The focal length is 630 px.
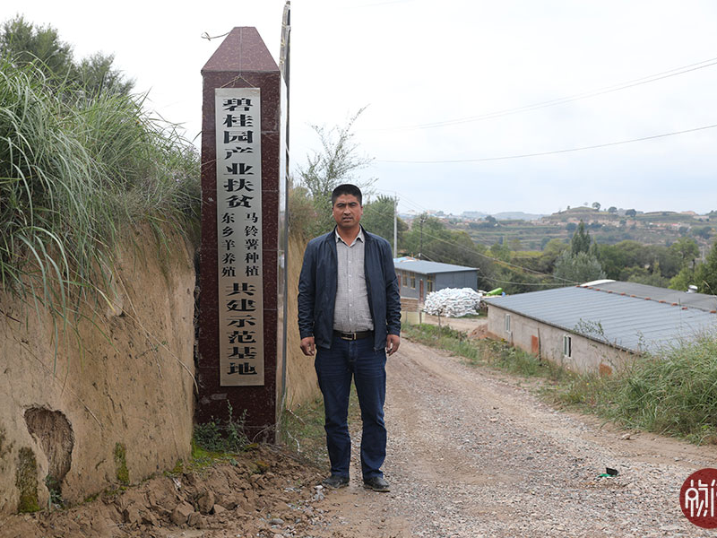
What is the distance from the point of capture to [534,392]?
10.1 m

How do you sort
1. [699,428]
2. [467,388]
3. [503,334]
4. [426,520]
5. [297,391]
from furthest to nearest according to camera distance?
[503,334] → [467,388] → [297,391] → [699,428] → [426,520]

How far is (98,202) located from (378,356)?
6.82ft

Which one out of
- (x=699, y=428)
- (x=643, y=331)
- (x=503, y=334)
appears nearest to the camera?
(x=699, y=428)

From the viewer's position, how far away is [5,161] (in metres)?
2.70

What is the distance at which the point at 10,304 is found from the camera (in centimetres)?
276

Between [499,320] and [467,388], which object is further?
[499,320]

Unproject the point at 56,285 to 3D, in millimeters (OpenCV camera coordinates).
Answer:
(-1444, 79, 3009)

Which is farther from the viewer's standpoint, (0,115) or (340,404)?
(340,404)

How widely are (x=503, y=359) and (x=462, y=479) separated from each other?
10925 millimetres

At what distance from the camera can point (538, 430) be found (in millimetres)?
6776

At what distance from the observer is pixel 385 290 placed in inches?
172

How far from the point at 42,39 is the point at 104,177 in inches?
361

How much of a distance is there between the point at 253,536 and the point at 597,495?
228 centimetres

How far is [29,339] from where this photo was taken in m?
2.85

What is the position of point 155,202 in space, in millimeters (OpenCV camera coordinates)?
(-1335, -439, 4144)

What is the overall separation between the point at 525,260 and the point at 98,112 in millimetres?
60312

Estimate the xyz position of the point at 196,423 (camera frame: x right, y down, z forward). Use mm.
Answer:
(-1198, 1145, 4675)

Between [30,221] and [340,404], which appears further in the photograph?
[340,404]

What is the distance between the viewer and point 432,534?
3558mm

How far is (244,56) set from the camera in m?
4.71

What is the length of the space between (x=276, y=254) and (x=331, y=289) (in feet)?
2.01

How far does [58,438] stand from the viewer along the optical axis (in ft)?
9.84
